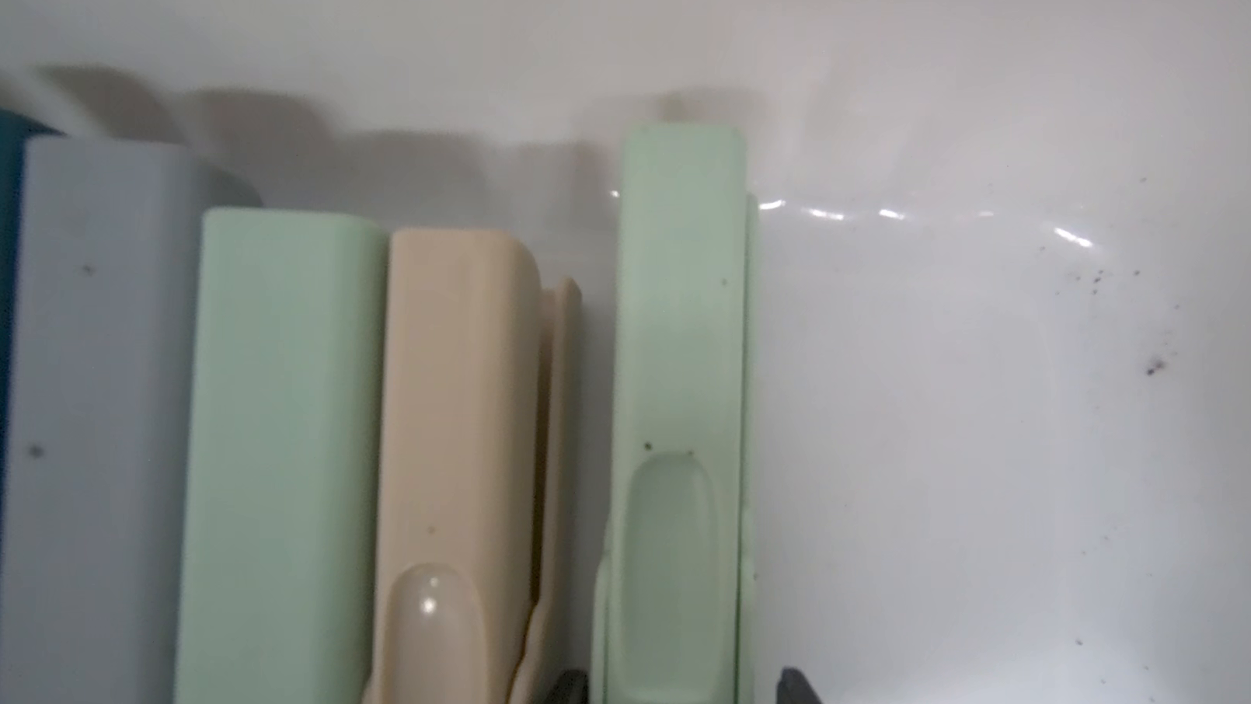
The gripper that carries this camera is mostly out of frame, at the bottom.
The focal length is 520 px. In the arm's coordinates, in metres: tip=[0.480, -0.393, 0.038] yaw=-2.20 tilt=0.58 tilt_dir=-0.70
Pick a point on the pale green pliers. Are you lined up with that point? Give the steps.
Pale green pliers: at (678, 426)
Spot straight below the gripper: (679, 699)
Gap right in the image ~ -0.002 m
Gap up in the image ~ 0.045 m
Image right, in the arm's axes = (cos(yaw), sin(yaw)) = (cos(-2.20), sin(-2.20)) = (-0.589, -0.808)
Image up, in the arm's axes = (-sin(yaw), cos(yaw)) = (0.808, -0.589)
Move = gap right * image right + gap up * image up = -0.002 * (-0.589, -0.808) + 0.045 * (0.808, -0.589) = (0.038, -0.025) m
Target = tip + move = (0.480, -0.393) + (0.038, -0.025) = (0.518, -0.418) m
Distance to move = sqrt(0.038**2 + (-0.025)**2) = 0.045 m
Lined up (within 0.02 m)? 0.045 >= 0.02, so no
